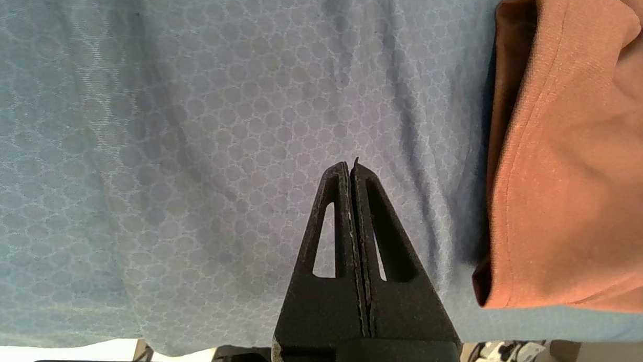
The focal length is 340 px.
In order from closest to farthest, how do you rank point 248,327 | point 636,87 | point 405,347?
point 405,347 < point 248,327 < point 636,87

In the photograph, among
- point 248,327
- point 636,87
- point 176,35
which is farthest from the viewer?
point 636,87

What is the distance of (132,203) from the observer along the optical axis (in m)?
0.13

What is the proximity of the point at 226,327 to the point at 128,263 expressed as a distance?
0.204 feet

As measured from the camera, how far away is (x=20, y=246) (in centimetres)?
12.9

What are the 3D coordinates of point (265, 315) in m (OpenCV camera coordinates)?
(-0.029, 0.071, 0.178)

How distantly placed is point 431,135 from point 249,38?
0.377 ft

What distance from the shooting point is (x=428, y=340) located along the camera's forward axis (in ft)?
0.22

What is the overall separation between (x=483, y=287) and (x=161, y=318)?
201mm

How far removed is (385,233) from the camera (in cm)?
9.9

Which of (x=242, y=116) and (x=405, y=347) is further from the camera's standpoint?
(x=242, y=116)

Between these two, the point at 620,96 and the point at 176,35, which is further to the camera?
the point at 620,96

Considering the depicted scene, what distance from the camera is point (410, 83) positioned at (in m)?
0.18

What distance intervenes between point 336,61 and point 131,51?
85 mm

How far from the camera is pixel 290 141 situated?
16.0 cm

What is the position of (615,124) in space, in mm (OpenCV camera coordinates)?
(207, -40, 240)

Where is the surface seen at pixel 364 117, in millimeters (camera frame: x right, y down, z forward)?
(22, -32, 175)

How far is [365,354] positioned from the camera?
6.4cm

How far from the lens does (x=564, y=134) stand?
0.727 ft

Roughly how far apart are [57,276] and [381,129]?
16.1cm

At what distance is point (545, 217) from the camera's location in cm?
23.2

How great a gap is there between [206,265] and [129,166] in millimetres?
55

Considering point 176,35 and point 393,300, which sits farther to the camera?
point 176,35
